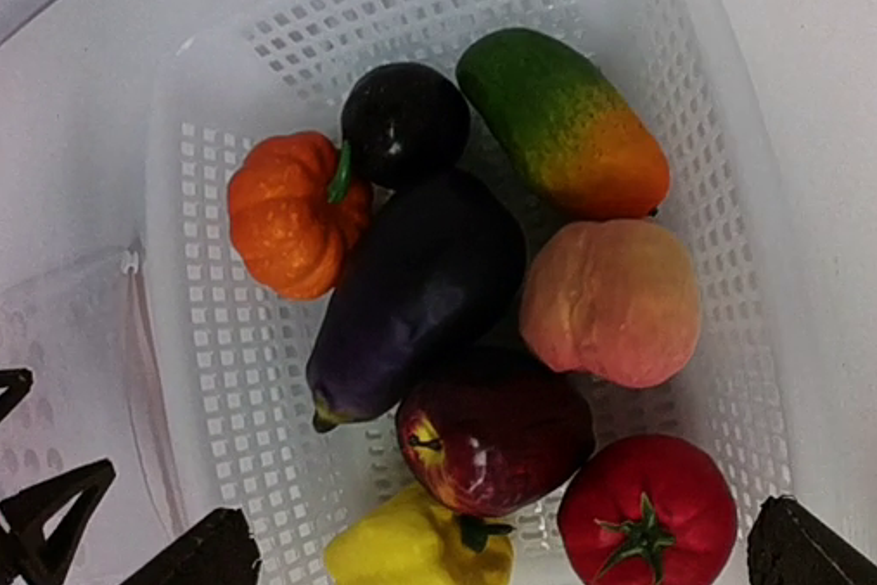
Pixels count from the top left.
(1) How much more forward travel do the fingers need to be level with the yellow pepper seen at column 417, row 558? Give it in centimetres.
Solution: about 8.8 cm
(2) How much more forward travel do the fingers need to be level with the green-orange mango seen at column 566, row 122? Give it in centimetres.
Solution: about 19.1 cm
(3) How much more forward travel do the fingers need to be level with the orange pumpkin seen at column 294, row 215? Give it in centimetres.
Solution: about 18.1 cm
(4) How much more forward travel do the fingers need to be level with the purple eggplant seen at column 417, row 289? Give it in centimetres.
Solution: about 15.4 cm
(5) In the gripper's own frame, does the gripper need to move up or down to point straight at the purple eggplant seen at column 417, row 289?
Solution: down
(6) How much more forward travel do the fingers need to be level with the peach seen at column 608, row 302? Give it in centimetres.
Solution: about 12.7 cm
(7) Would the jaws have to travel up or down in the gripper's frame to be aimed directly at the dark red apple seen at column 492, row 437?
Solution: down
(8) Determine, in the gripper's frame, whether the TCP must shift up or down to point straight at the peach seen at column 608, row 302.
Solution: down
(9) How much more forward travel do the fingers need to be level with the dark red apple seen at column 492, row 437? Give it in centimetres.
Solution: about 10.8 cm
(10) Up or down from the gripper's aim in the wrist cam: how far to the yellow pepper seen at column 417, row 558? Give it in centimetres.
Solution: 13.6 cm down
